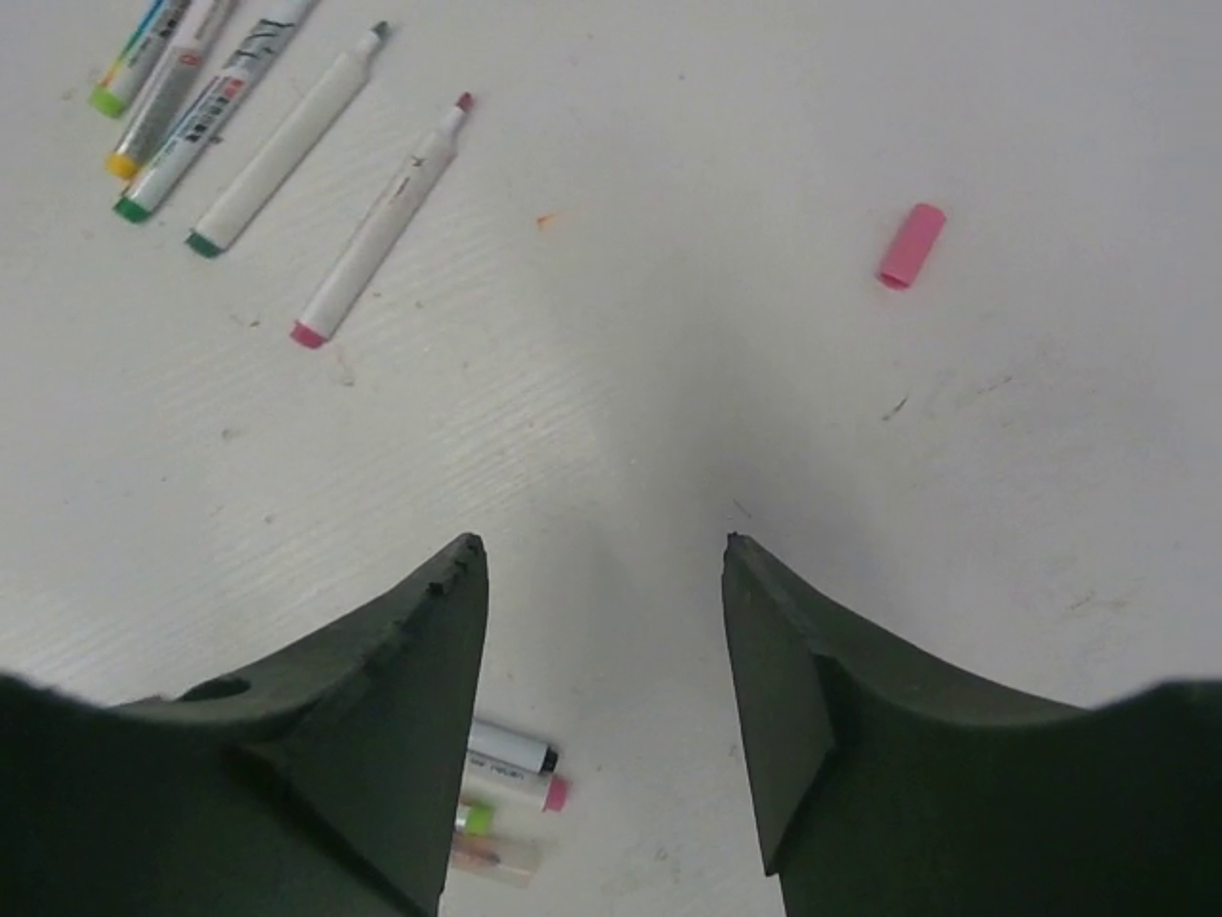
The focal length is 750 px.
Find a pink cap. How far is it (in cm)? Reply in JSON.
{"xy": [923, 228], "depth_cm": 27.5}
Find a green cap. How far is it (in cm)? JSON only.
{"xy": [125, 209], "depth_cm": 27.3}
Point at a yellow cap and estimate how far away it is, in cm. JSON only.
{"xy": [121, 167], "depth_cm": 27.4}
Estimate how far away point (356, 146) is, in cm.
28.2
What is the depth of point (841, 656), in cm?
8.6
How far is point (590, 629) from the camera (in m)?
0.277
